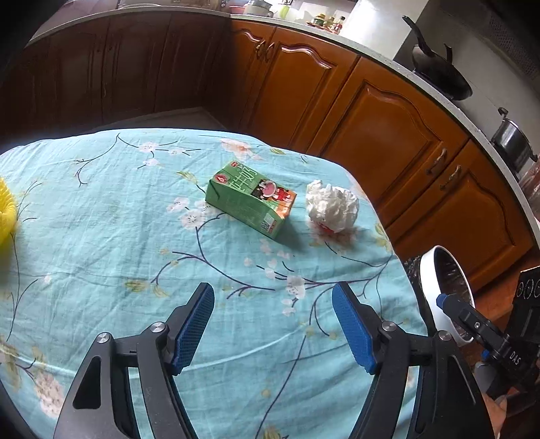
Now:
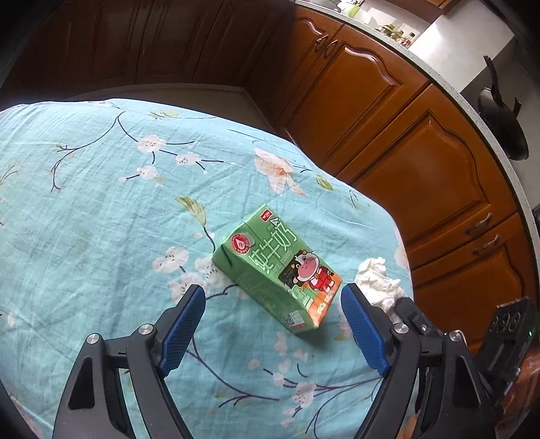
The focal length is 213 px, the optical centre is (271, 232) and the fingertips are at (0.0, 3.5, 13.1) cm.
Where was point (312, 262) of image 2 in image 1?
[271, 186]
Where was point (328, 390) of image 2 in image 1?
[317, 285]
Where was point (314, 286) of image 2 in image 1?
[276, 199]
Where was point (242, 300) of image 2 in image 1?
[231, 221]
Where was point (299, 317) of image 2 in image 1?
[270, 217]
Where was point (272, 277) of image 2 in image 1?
[244, 194]
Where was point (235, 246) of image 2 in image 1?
[218, 180]
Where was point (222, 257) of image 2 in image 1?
[211, 191]
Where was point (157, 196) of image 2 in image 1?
[161, 173]
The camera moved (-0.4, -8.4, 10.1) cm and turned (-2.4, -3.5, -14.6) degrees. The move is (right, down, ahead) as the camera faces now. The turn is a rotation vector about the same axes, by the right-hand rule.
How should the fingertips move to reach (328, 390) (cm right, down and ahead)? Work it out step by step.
Match in image 1: (317, 285)
Lens distortion: too large to triangulate
Depth by eye ≈ 13.3 cm
Right of the camera ≈ 4.6 cm
Down from the camera ≈ 12.9 cm
Offset = (right, down, depth) - fingertips = (4.6, 12.9, 13.3) - (0.0, 3.5, 13.1) = (4.6, 9.4, 0.2) cm
Between the fingers? no
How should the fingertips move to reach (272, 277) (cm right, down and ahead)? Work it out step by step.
Match in image 1: (244, 194)
Lens distortion: small
Corrected for the turn = (244, 194) rotated by (2.4, 3.5, 14.6) degrees = (268, 181)
Shift in y = 181 - 277 = -96 px
Pixels from centre = 181 - 232 = -51 px
Depth = (focal length · move down - pixels from centre · move ahead) / shift = (213 · (-8.4) - (-51) · 10.1) / (-96) = (-1789.2 - (-515.1)) / (-96) = -1274.1 / (-96) = 13.3 cm
Right of the camera = (x - centre x) · depth / focal length = (272 - 271) · 13.3 / 213 = 0.1 cm
Down from the camera = (y - centre y) · depth / focal length = (277 - 232) · 13.3 / 213 = 2.8 cm
Offset = (right, down, depth) - fingertips = (0.1, 2.8, 13.3) - (0.0, 3.5, 13.1) = (0.1, -0.7, 0.2) cm
Between the fingers? yes
